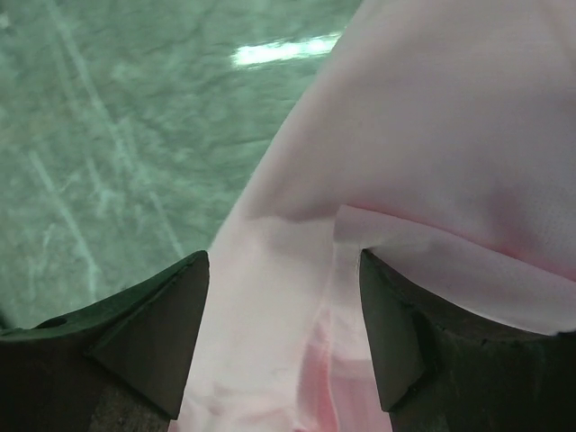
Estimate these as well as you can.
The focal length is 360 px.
### What is the distance between pixel (239, 227) and pixel (129, 247), measured point to point in cm?
Around 10.9 centimeters.

### What's farther from the viewpoint: pixel (129, 247) or pixel (239, 227)?
Pixel (129, 247).

### Pixel (126, 88) or pixel (182, 328): which one is nearer the camera?
Pixel (182, 328).

### quick check: pixel (539, 281) or pixel (230, 373) closer to cam?
Pixel (539, 281).

### Pixel (522, 220) is how far from the camera in cm?
Around 11.4 centimeters.

### distance from pixel (126, 88) to pixel (522, 220) in cm?
Around 17.9 centimeters.

